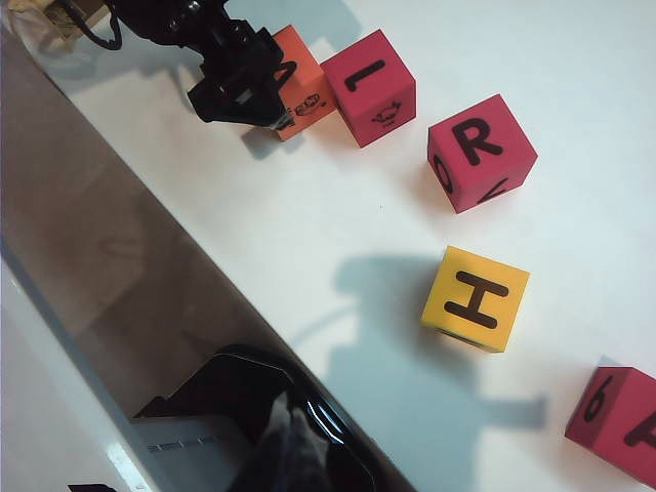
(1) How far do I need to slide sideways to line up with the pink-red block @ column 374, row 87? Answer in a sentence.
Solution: The side-to-side move that centers the gripper on the pink-red block @ column 374, row 87 is 3.1 centimetres to the right.
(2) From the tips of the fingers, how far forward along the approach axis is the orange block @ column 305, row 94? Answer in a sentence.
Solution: In the pointing direction, the distance still to close between the jaws and the orange block @ column 305, row 94 is 28.9 centimetres.
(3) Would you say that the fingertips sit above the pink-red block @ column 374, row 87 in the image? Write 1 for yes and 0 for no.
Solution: 0.
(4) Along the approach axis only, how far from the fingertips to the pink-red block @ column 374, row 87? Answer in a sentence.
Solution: The pink-red block @ column 374, row 87 lies ahead of the gripper tips, along the gripper axis, by 26.9 centimetres.
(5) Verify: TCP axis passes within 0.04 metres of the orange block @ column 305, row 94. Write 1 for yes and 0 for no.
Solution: 1
